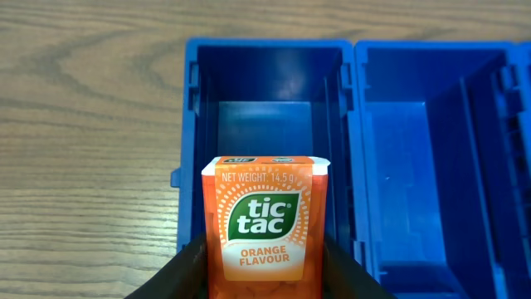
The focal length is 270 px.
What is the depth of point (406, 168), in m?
0.228
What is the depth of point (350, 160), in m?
0.146
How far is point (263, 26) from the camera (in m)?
0.257
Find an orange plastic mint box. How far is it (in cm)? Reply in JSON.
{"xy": [264, 191], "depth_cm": 8.0}
